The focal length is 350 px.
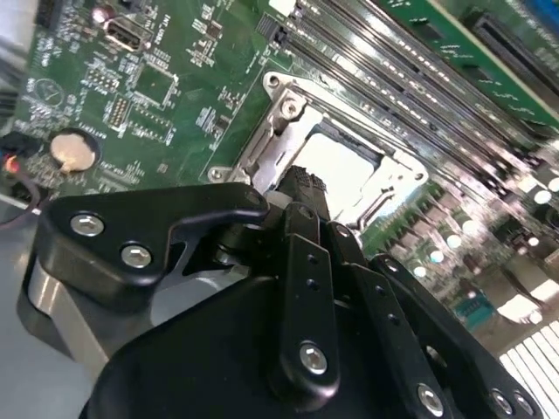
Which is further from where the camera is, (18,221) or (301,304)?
(18,221)

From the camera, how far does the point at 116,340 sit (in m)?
0.063

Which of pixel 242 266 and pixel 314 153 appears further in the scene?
pixel 314 153

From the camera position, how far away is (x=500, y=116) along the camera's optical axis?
6.69 inches

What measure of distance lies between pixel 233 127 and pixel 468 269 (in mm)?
179

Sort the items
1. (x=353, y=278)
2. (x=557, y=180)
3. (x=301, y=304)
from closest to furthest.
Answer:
(x=301, y=304)
(x=353, y=278)
(x=557, y=180)

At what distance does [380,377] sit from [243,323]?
0.030 m

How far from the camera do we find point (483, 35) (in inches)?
5.65

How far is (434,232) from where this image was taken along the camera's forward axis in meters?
0.211

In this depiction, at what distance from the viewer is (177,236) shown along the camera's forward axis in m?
0.086

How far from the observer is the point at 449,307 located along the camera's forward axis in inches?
9.77

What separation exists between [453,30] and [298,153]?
0.263ft

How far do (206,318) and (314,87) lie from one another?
0.403 feet

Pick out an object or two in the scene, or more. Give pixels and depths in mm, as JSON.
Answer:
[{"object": "cpu cover", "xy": [284, 114], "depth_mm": 161}]

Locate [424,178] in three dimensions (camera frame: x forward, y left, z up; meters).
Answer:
(0.189, -0.080, 0.016)

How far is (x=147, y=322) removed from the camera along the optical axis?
0.069 metres

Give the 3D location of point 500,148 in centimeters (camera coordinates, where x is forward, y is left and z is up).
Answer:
(17.9, -11.6, 3.1)

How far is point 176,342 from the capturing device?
61 mm
